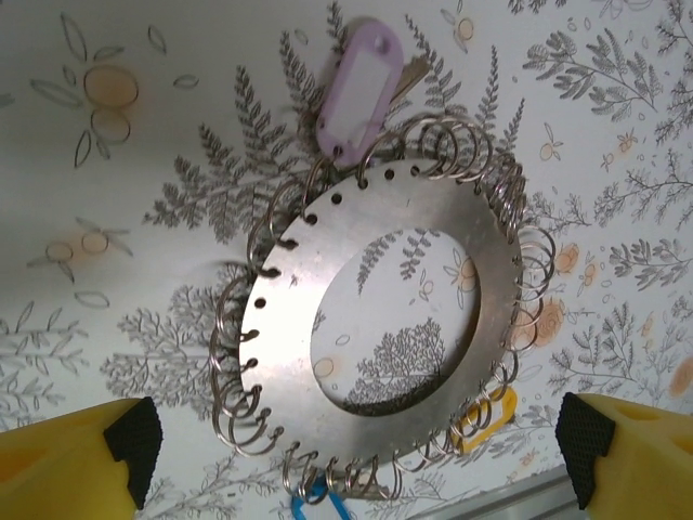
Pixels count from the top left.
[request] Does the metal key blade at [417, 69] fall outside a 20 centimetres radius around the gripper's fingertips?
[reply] Nope
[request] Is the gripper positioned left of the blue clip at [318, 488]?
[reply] Nope
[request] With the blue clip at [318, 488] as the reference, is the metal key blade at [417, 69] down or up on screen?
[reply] Up
